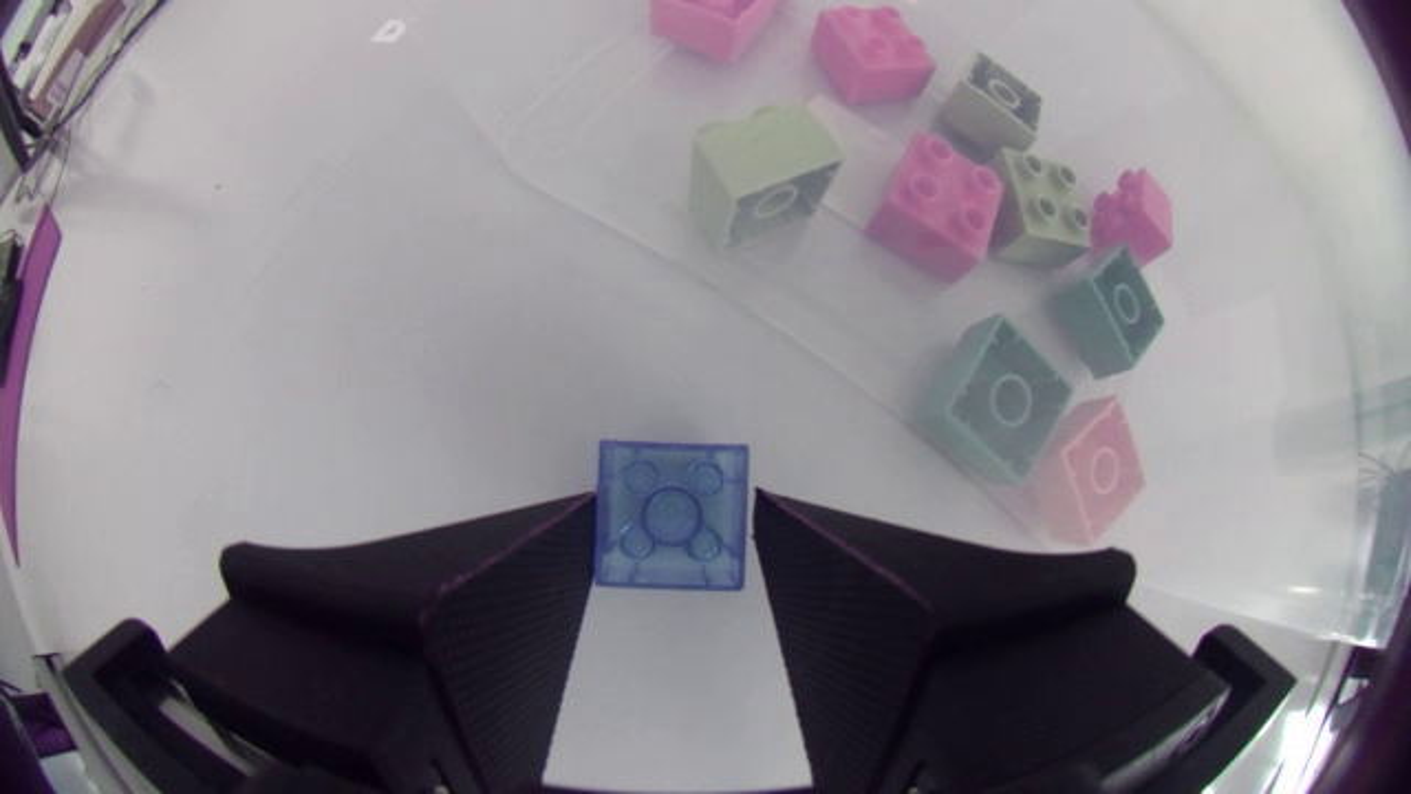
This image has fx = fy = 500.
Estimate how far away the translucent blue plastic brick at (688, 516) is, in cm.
11.6
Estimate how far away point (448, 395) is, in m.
0.13
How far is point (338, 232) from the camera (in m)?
0.14
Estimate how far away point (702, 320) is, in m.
0.13
